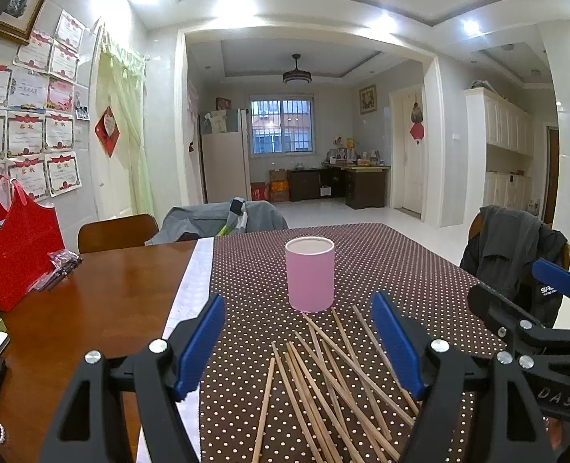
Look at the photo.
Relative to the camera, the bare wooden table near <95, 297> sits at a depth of 17.0 inches.
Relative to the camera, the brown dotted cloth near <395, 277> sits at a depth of 18.7 inches.
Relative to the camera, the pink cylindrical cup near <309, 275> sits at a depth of 14.6 inches.
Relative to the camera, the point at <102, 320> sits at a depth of 13.9 inches.
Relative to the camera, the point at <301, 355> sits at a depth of 11.8 inches.
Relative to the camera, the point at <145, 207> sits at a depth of 81.0 inches.
